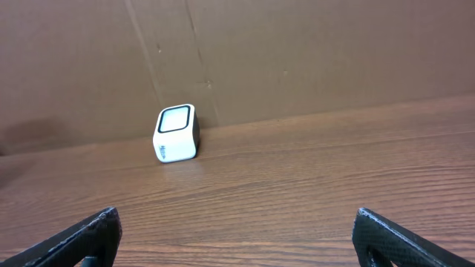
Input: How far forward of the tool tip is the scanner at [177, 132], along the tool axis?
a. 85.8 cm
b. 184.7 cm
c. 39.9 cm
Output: c
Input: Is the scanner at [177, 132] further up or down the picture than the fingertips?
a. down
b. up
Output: b
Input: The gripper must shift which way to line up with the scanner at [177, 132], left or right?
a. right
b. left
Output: b
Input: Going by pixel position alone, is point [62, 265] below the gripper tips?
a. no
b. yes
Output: b
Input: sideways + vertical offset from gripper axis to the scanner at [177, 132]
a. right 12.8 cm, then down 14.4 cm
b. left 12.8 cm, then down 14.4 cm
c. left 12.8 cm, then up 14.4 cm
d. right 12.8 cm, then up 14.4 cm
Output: b
